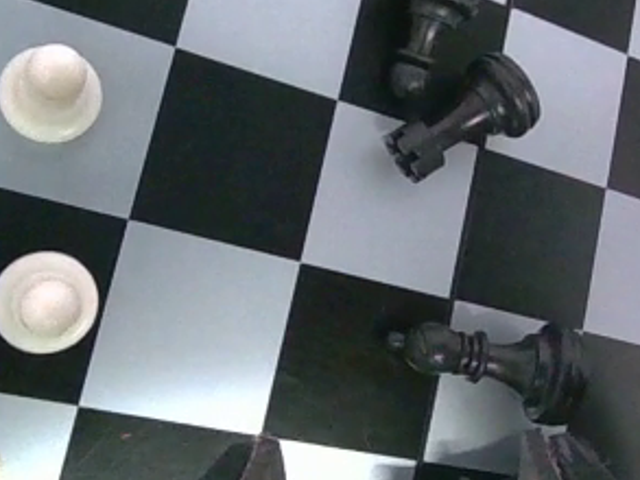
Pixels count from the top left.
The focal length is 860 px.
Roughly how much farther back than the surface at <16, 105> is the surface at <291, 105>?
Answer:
0.022m
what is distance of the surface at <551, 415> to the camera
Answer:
0.162m
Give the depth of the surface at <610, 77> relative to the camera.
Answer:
0.185m
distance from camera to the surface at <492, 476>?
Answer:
0.172m
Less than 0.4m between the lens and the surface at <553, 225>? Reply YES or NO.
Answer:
YES
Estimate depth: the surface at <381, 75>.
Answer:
0.166m
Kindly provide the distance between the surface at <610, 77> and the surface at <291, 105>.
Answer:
0.076m
